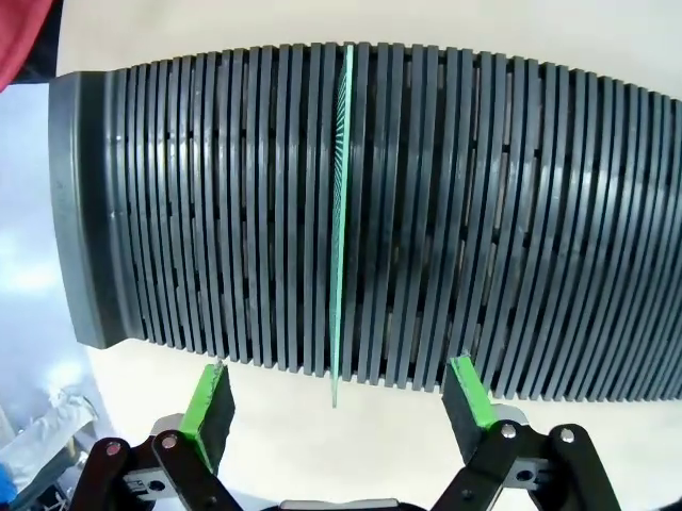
Point (122, 405) is how far from the camera? (in cm) Answer: 29.5 cm
Point (547, 36) is how far from the camera? (in cm) Answer: 15.6 cm
Point (443, 109) is how far from the camera? (in cm) Answer: 16.4 cm
